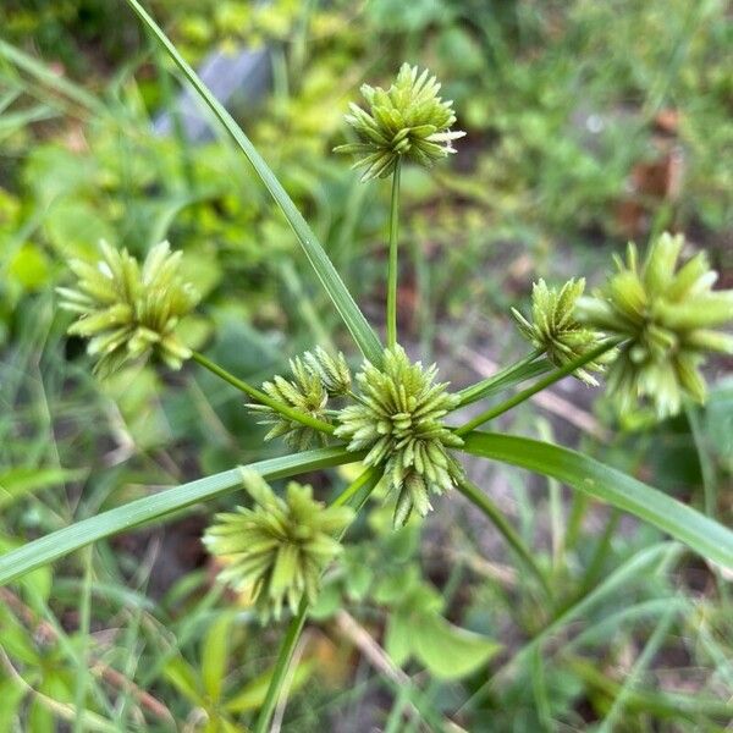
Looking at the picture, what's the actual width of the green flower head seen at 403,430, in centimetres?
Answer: About 2 cm.
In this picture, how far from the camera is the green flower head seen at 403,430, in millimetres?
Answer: About 187 mm.
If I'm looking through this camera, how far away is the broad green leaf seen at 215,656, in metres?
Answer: About 0.27 m.
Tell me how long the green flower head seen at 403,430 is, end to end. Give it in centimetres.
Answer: About 3 cm.
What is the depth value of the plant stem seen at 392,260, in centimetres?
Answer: About 19 cm.
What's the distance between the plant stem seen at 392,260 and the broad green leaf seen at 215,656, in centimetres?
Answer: About 12 cm.
